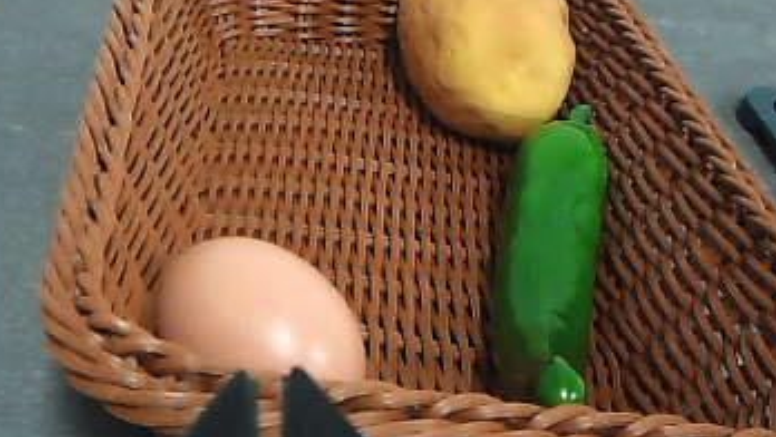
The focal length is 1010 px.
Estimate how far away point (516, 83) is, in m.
0.36
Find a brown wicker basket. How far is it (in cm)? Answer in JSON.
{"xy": [212, 68], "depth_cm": 40.3}
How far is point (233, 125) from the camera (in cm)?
37.7
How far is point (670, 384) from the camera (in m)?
0.28
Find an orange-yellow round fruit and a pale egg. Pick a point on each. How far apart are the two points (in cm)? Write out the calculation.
Orange-yellow round fruit: pixel (489, 36), depth ~ 36.7 cm
Pale egg: pixel (255, 311), depth ~ 23.8 cm
Difference in the image plane ~ 11.5 cm
Depth difference = 36.7 - 23.8 = 12.9 cm
Total distance = sqrt(difference in the image plane**2 + depth difference**2) = sqrt(11.5**2 + 12.9**2) = 17.3 cm
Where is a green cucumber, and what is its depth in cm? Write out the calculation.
Position in the image: (549, 253)
Edges: (499, 247), (599, 258)
Span in pixels = sqrt((599 - 499)**2 + (258 - 247)**2) = 101 px
Actual span ~ 2.9 cm
Distance from the camera = focal length * actual span / span in pixels = 1010 * 2.9 / 101 = 29.0 cm
